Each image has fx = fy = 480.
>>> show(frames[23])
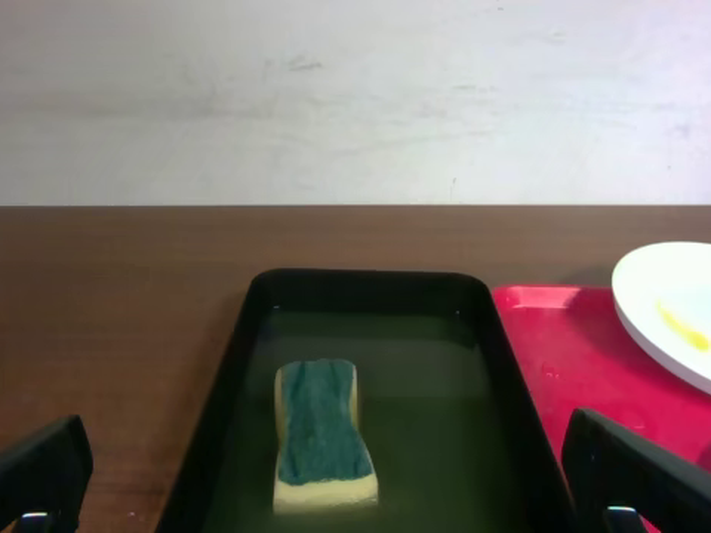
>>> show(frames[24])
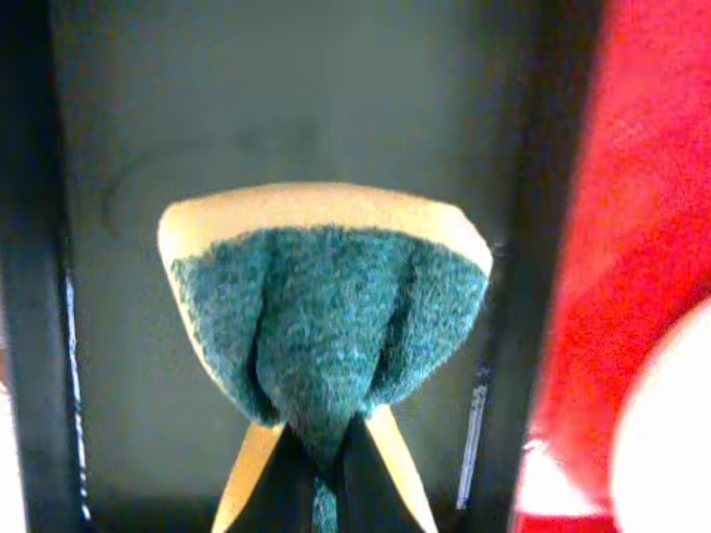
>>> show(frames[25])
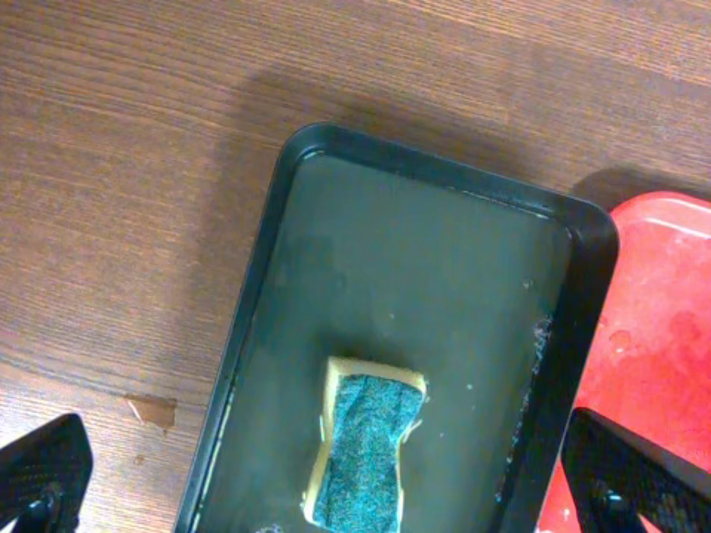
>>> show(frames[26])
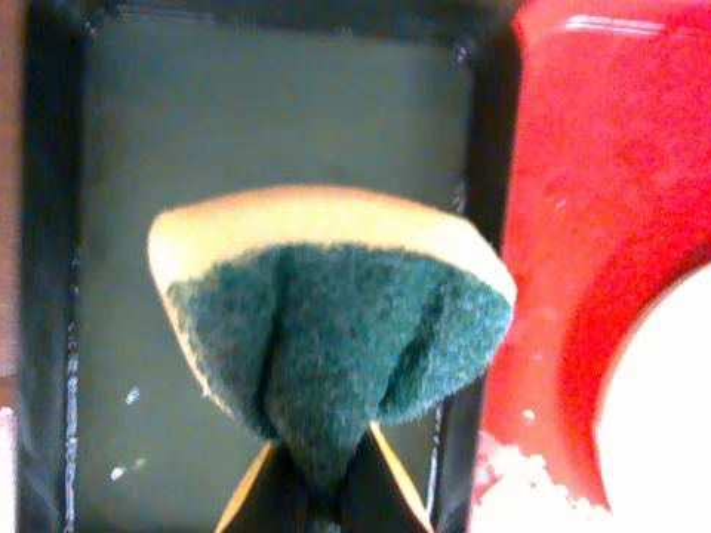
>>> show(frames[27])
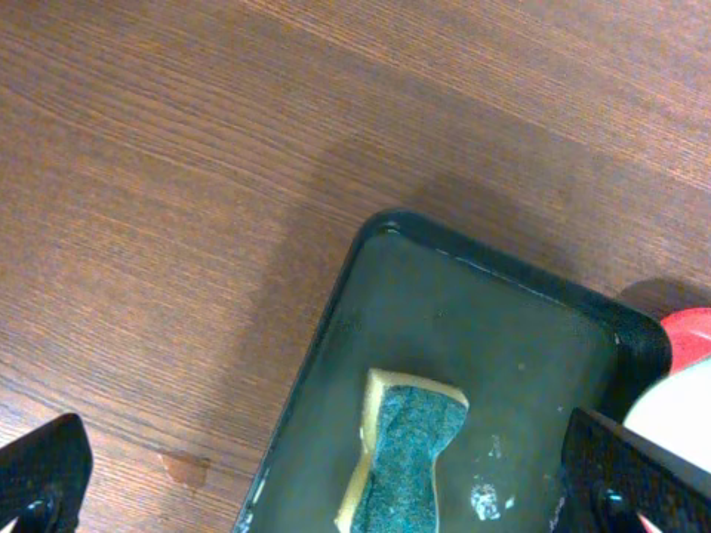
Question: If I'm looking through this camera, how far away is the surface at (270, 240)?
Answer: 29.0cm.

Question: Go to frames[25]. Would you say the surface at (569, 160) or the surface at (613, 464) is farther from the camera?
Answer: The surface at (569, 160).

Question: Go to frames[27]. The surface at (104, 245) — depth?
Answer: 27.8cm.

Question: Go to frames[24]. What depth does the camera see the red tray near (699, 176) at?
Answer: 21.2cm.

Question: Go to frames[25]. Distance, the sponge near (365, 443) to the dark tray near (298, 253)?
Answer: 11.4cm.

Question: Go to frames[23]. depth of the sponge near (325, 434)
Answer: 26.4cm.

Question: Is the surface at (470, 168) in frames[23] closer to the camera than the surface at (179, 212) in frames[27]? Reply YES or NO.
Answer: NO.

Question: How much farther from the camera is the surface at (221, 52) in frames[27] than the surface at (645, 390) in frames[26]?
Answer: 4.2cm.

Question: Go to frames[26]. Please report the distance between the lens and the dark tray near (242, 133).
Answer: 21.7cm.

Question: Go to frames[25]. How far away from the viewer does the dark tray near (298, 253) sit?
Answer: 28.6cm.

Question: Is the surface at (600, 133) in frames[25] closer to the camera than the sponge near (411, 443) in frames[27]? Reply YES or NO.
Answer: NO.

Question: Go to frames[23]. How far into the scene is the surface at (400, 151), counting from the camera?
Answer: 60.0cm.

